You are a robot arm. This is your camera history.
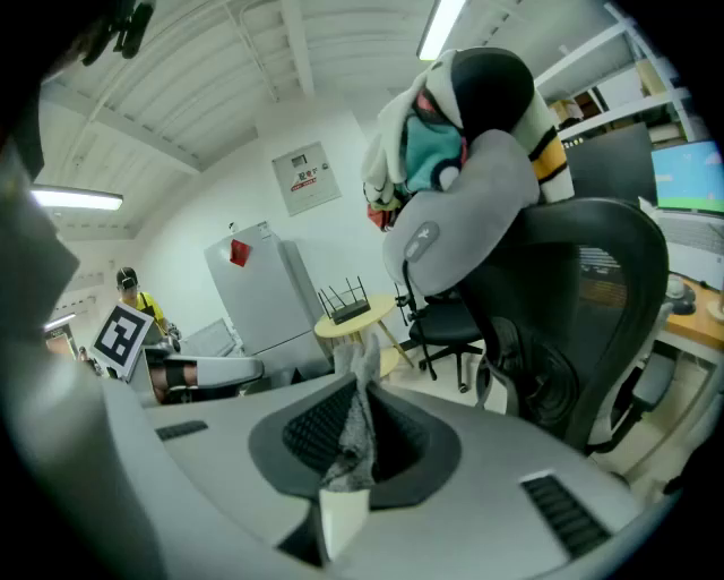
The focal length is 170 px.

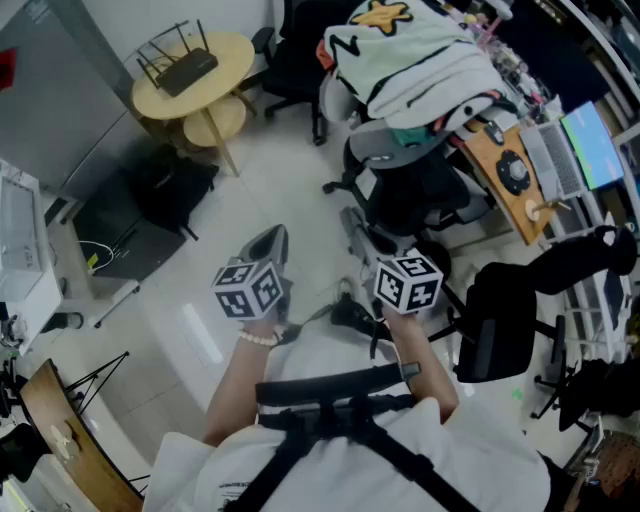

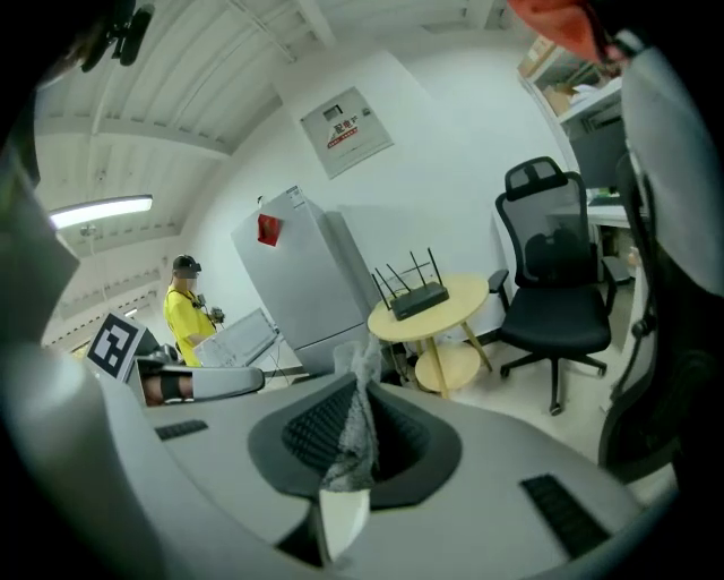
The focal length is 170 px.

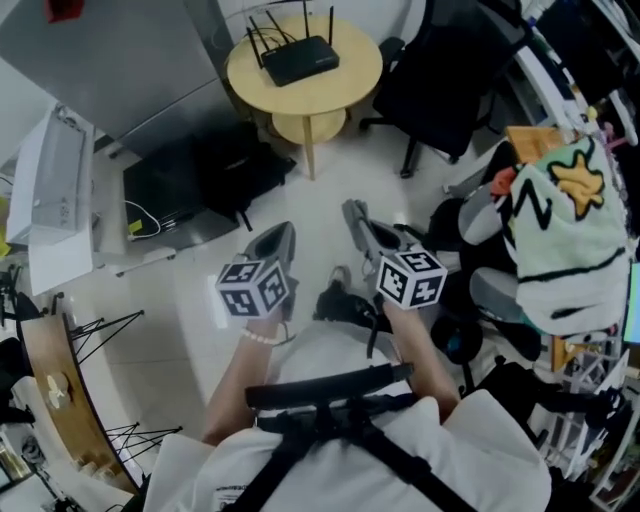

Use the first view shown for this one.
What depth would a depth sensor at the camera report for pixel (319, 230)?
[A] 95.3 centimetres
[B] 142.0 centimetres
B
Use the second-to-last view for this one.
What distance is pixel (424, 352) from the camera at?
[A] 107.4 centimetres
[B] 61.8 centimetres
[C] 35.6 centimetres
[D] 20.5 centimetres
A
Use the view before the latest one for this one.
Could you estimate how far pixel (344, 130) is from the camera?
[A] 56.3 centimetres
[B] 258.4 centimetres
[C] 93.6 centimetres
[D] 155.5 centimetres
C
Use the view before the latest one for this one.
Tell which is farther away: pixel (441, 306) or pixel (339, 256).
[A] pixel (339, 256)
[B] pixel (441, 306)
A
